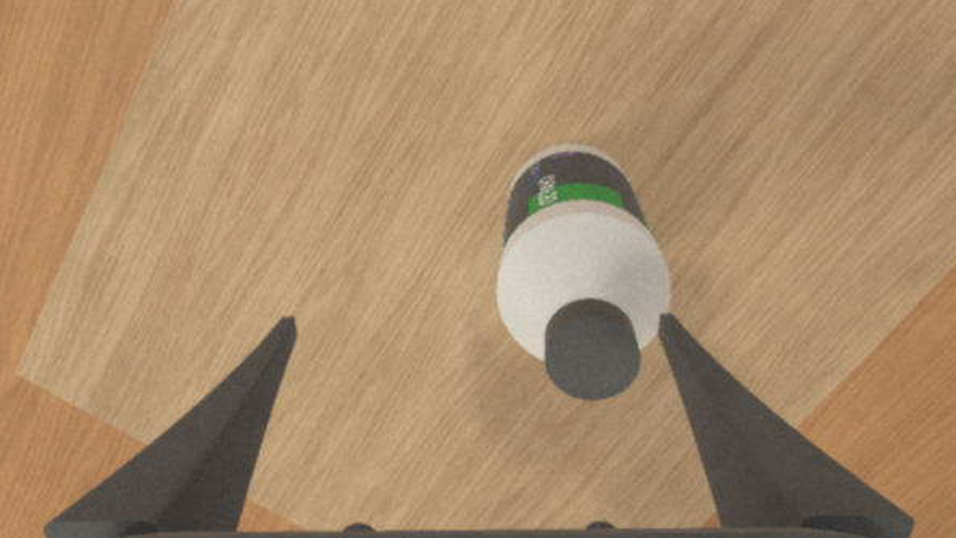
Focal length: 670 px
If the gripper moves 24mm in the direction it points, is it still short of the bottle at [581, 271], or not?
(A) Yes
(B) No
(A)
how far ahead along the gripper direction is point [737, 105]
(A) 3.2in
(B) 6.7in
(B)
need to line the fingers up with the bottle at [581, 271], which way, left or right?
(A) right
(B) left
(A)
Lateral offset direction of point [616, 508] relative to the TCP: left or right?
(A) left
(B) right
(B)
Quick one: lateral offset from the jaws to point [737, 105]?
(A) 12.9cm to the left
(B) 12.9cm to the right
(B)
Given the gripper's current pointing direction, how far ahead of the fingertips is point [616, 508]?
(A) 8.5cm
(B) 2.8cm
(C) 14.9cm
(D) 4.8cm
(C)
